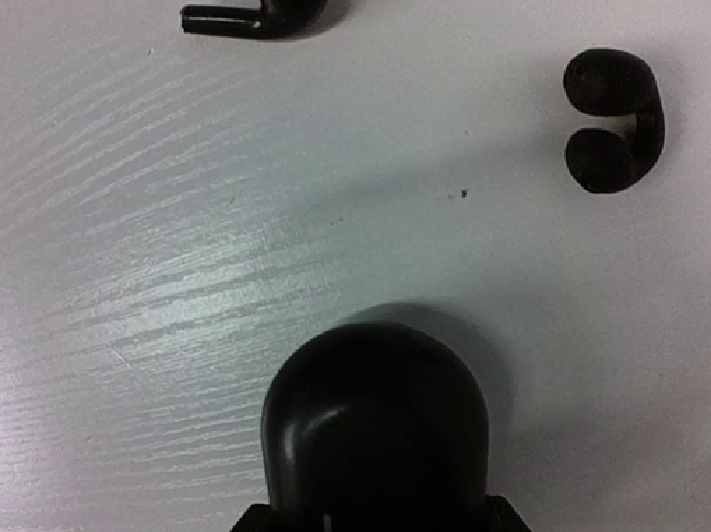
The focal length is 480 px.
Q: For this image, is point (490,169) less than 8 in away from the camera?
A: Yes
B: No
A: A
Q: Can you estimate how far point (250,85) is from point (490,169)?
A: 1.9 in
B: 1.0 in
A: A
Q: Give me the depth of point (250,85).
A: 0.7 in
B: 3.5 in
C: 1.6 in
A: B
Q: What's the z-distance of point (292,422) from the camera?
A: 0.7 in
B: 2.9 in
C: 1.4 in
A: B
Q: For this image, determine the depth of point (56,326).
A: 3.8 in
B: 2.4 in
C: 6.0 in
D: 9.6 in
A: A
